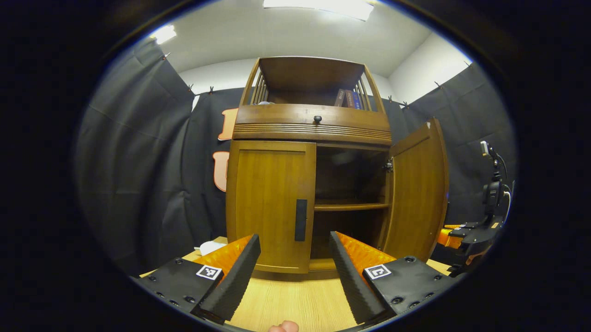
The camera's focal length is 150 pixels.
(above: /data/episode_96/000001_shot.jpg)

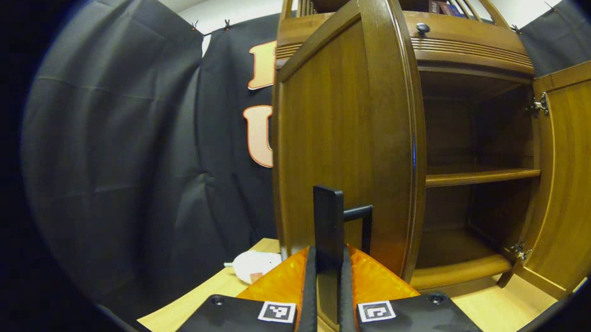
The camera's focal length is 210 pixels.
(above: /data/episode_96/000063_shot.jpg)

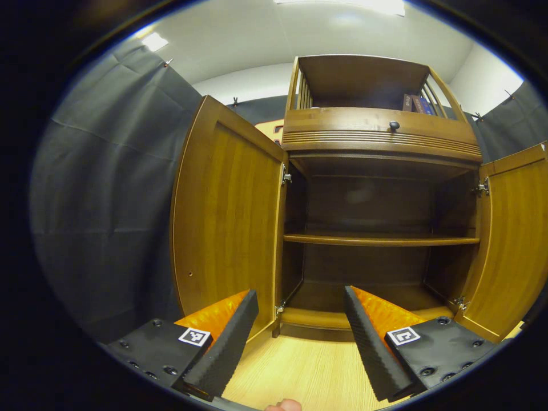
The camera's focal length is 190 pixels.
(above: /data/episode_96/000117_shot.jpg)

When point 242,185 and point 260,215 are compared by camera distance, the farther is point 260,215.
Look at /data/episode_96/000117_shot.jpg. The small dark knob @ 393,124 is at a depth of 0.337 metres.
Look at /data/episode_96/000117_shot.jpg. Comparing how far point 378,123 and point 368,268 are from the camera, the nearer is point 378,123.
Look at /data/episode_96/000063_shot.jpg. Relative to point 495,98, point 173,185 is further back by 0.483 metres.
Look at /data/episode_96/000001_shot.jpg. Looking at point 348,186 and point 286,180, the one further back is point 348,186.
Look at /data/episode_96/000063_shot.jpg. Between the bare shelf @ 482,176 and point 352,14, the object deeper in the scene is the bare shelf @ 482,176.
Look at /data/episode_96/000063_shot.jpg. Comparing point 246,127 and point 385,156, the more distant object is point 246,127.
